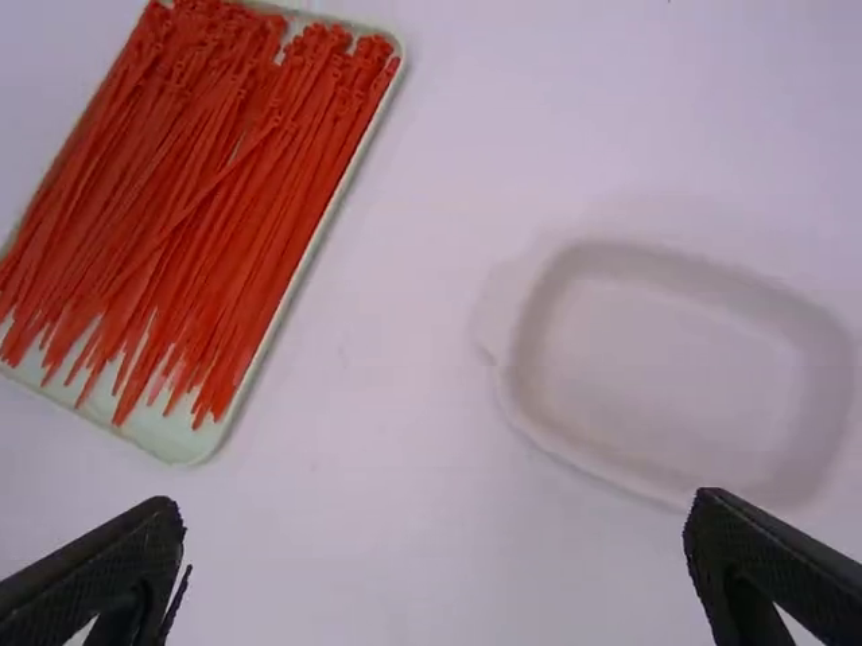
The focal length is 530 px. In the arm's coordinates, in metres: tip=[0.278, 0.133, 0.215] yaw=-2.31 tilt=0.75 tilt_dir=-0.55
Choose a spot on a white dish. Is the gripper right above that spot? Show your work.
White dish: pixel (674, 370)
Where the gripper would land: (506, 494)
Error right in the image ≈ 0.108 m
Error up in the image ≈ 0.074 m
Image right, in the arm's axes = (cos(yaw), sin(yaw)) = (cos(-2.31), sin(-2.31)) = (-0.674, -0.739)
Image up, in the arm's axes = (-sin(yaw), cos(yaw)) = (0.739, -0.674)
Move = error right × image right + error up × image up = 0.108 × (-0.674, -0.739) + 0.074 × (0.739, -0.674) = (-0.018, -0.130) m
New position = tip + move = (0.278, 0.133) + (-0.018, -0.130) = (0.260, 0.003) m
Distance to move = √((-0.018)² + (-0.130)²) = 0.131 m
Lined up (within 0.02 m)? 0.131 ≥ 0.02, so no
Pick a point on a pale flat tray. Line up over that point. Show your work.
Pale flat tray: pixel (177, 436)
Where the gripper would land: (506, 494)
Error right in the image ≈ -0.232 m
Error up in the image ≈ 0.040 m
Image right, in the arm's axes = (cos(yaw), sin(yaw)) = (cos(-2.31), sin(-2.31)) = (-0.674, -0.739)
Image up, in the arm's axes = (-sin(yaw), cos(yaw)) = (0.739, -0.674)
Move = error right × image right + error up × image up = -0.232 × (-0.674, -0.739) + 0.040 × (0.739, -0.674) = (0.186, 0.144) m
New position = tip + move = (0.278, 0.133) + (0.186, 0.144) = (0.464, 0.277) m
Distance to move = √(0.186² + 0.144²) = 0.235 m
Already lined up (within 0.02 m)? 0.235 ≥ 0.02, so no
